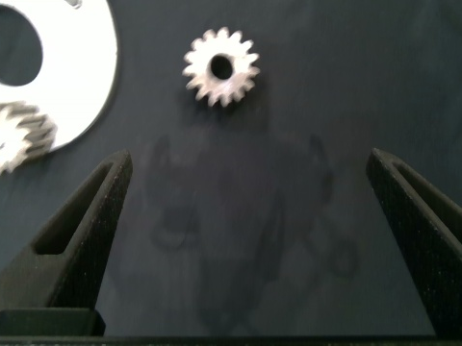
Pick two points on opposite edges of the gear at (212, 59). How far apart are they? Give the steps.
Real size ≈ 4.1 cm
Edges: (193, 41), (246, 90)
Apparent size = √((246 - 193)² + (90 - 41)²) = 72 px
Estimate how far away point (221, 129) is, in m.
0.213
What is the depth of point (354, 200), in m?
0.225
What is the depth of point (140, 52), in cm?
20.1
